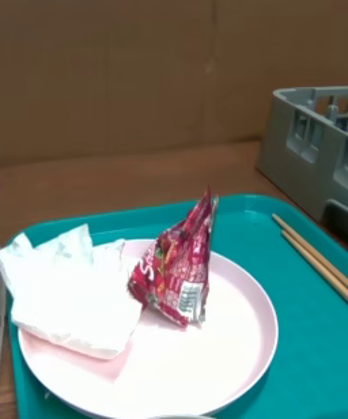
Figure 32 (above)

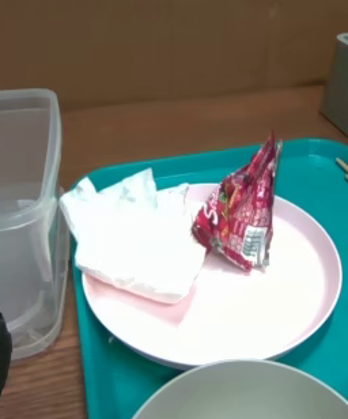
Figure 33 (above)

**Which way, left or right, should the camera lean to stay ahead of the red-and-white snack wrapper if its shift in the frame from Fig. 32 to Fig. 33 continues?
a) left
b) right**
b)

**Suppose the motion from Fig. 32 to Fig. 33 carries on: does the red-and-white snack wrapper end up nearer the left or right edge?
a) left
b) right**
b)

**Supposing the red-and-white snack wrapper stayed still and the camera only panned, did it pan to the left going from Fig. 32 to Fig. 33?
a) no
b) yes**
b)

